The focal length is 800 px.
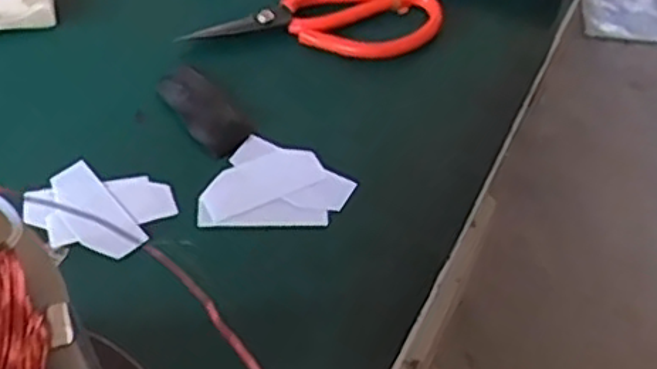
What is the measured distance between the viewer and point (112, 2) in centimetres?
53.6

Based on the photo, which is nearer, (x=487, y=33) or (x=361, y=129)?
(x=361, y=129)

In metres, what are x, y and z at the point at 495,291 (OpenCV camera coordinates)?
(0.245, 0.158, 1.249)

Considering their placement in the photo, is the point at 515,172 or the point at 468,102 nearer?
the point at 468,102

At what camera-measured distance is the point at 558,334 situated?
1.24 metres

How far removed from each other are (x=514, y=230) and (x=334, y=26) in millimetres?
874

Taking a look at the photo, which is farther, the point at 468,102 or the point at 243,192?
the point at 468,102

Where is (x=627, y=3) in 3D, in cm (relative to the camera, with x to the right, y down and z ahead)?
(57.8, -35.6, 163.8)

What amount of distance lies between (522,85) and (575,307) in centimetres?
80.7

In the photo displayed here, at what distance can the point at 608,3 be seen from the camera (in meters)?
1.61

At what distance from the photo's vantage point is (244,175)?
0.45 metres

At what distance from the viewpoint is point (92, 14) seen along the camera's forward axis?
20.84 inches

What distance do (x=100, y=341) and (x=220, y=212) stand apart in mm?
97

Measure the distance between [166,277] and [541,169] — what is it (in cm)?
103.3

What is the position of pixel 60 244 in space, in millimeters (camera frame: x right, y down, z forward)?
(-143, 32, 416)

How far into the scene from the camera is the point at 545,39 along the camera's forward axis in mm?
534

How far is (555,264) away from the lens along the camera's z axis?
1.28 metres

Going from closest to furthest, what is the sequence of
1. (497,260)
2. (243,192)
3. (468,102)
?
1. (243,192)
2. (468,102)
3. (497,260)

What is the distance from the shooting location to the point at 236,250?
42.4 centimetres

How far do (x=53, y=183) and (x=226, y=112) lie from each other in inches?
4.30

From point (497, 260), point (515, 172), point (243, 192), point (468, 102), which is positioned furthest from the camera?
point (515, 172)

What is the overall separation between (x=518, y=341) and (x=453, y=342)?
9.9cm

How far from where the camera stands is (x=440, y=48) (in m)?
0.52
